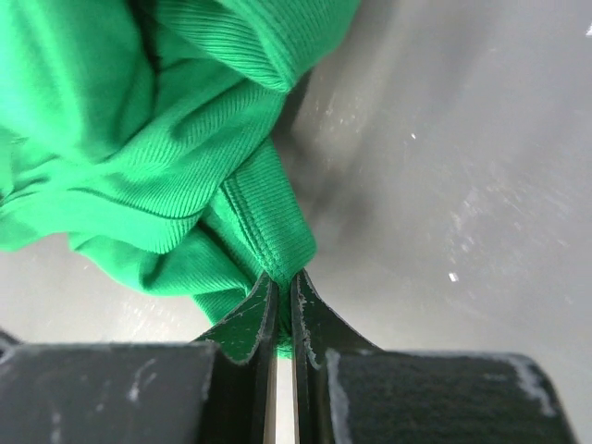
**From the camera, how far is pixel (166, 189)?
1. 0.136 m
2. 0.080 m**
1.

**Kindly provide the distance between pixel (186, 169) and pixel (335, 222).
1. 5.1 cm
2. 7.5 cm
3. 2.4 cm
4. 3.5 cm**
2.

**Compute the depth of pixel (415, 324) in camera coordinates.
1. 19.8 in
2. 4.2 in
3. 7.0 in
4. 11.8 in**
3.

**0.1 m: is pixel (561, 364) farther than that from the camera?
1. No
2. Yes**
2.

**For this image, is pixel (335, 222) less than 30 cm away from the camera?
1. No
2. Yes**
2.

